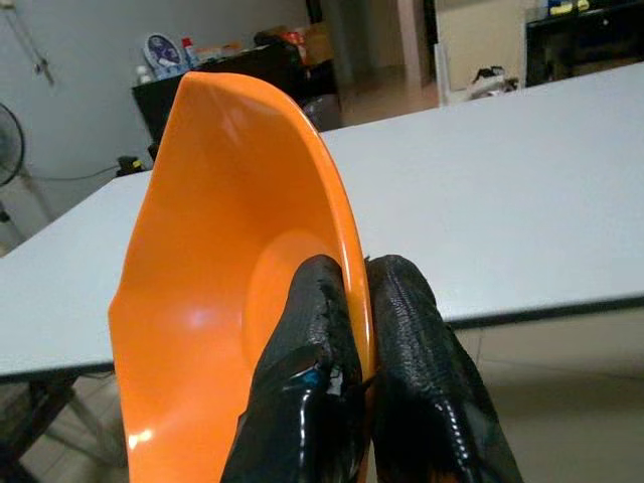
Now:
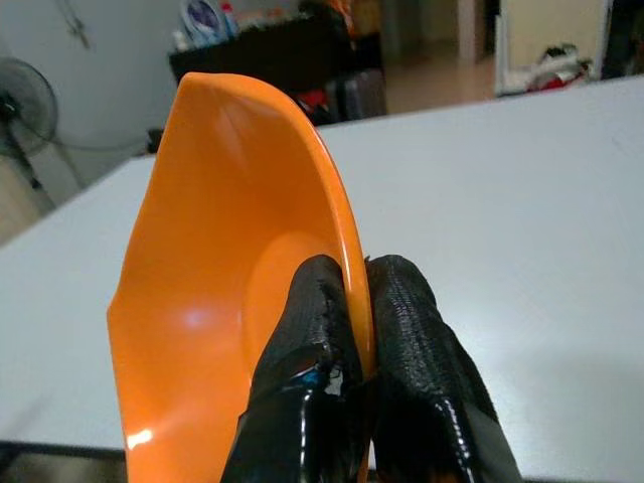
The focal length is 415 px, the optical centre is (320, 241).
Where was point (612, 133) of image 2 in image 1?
[514, 124]
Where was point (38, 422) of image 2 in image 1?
[85, 356]
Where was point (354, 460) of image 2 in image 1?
on the gripper
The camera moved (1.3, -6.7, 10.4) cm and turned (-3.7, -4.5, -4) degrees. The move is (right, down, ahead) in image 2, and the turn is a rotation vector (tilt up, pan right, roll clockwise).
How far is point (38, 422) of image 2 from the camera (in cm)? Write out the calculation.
Same point in image 1: (85, 356)
Lens distortion: small
Without the rotation = (85, 356) rotated by (3.7, 4.5, 4) degrees = (123, 309)
Shift in y = 309 - 422 = -113 px
Pixels from centre = 309 - 241 = 68 px
Depth = (focal length * move down - pixels from centre * move ahead) / shift = (415 * (-6.7) - 68 * 10.4) / (-113) = (-2780.5 - 707.2) / (-113) = -3487.7 / (-113) = 30.9 cm
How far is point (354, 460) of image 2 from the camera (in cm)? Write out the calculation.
Same point in image 1: it moves with the camera, so can't triangulate
Estimated depth: about 6.4 cm
